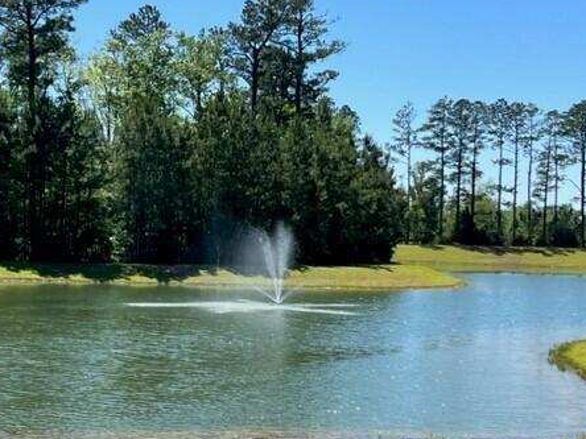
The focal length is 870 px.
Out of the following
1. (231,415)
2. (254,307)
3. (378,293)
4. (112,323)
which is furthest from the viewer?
(378,293)

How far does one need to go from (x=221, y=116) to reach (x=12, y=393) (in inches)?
2236

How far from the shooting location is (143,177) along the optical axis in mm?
72248

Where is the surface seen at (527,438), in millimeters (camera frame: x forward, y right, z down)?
(18742, 5067, 4740)

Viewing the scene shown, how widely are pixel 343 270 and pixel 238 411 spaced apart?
51.7 meters

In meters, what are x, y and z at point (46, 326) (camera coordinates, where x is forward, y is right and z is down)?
(36.47, -10.39, 4.51)

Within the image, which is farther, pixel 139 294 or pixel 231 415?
pixel 139 294

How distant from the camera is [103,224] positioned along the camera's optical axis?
7385cm

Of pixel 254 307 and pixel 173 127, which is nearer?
pixel 254 307

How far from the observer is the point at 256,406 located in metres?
21.6

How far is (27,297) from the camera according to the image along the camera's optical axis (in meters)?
50.0

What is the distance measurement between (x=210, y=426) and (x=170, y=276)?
4735cm

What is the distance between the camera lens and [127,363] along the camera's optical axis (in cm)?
2762

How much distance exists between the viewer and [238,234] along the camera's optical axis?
7476 cm

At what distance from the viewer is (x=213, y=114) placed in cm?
7747

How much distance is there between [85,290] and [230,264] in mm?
19407

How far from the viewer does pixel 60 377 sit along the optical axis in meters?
24.7

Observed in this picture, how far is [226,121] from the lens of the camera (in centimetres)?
7709

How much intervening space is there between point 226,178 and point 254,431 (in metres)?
56.7

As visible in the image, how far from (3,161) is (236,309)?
109 feet

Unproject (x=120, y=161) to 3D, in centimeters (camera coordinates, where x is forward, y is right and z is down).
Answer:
(7352, -1456, -490)

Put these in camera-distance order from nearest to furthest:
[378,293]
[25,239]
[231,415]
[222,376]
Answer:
1. [231,415]
2. [222,376]
3. [378,293]
4. [25,239]

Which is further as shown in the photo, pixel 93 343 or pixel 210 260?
pixel 210 260
